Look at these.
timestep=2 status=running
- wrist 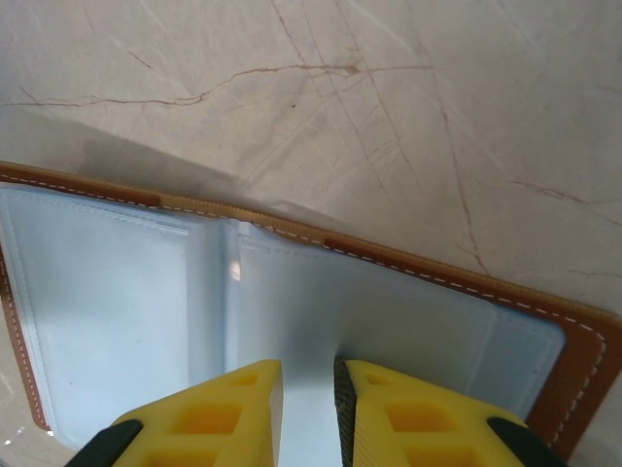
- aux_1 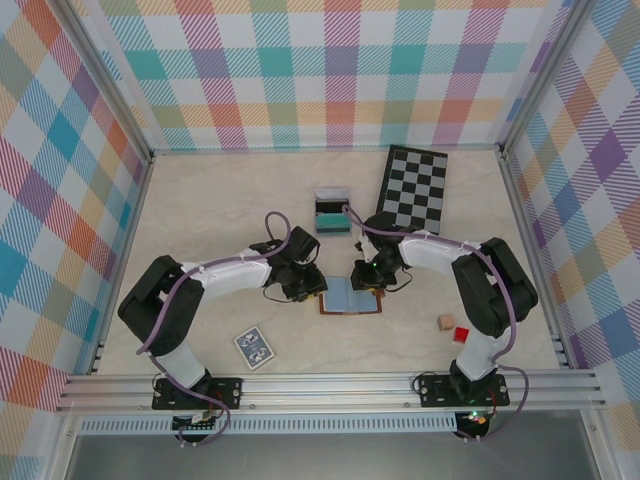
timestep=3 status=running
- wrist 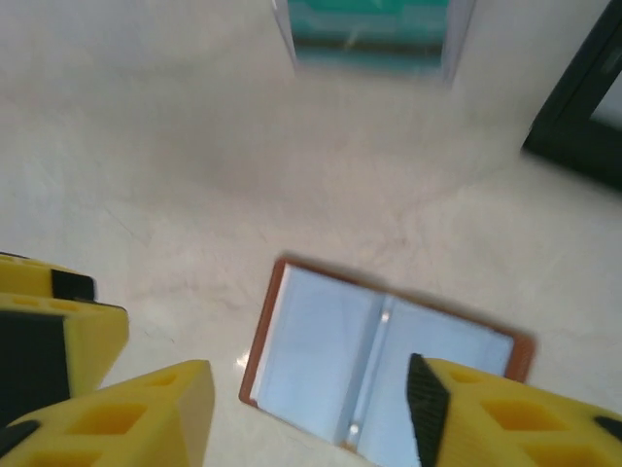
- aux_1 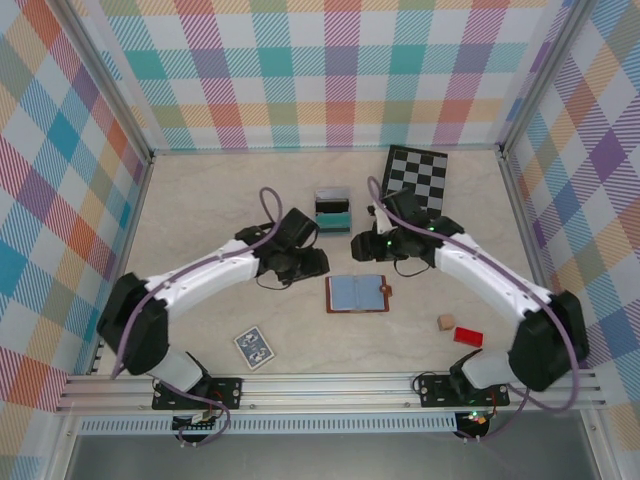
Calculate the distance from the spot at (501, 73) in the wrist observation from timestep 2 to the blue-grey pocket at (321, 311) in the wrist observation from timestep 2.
Approximately 5.9 centimeters
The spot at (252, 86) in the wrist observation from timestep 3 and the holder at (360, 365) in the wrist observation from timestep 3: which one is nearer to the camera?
The holder at (360, 365) in the wrist observation from timestep 3
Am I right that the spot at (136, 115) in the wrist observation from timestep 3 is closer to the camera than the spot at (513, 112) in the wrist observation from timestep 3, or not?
No
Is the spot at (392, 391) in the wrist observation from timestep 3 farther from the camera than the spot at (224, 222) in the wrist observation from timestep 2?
Yes
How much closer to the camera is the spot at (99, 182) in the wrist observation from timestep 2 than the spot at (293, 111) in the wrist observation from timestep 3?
15.7 centimeters
